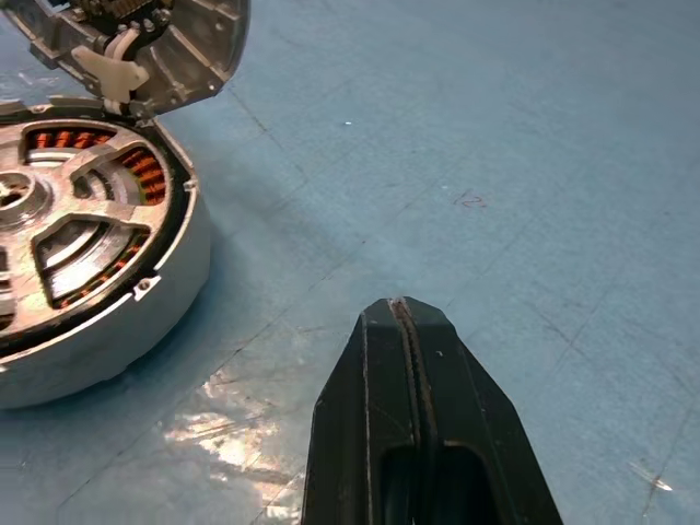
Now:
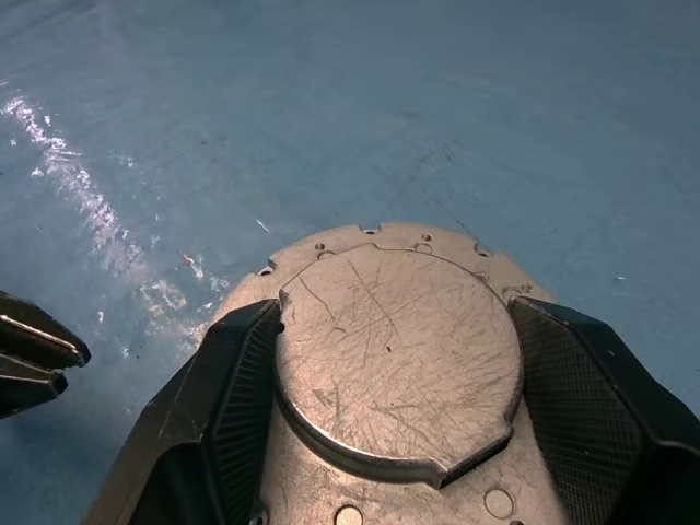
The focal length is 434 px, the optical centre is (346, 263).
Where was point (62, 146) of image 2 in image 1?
out of view
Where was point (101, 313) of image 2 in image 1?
out of view
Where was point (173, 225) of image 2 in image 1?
out of view
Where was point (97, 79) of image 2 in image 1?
out of view
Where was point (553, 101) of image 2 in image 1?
out of view
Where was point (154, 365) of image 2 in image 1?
out of view
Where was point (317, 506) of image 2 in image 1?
out of view
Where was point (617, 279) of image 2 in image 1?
[343, 122]
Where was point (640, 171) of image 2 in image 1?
[394, 42]
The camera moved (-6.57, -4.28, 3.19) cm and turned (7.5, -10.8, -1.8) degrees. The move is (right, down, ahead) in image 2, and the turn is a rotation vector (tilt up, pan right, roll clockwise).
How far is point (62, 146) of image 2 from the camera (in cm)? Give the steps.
In image 1: out of view, so can't triangulate
Depth ≈ 24.6 cm
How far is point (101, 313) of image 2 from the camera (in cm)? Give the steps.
In image 1: out of view, so can't triangulate
Depth ≈ 16.4 cm
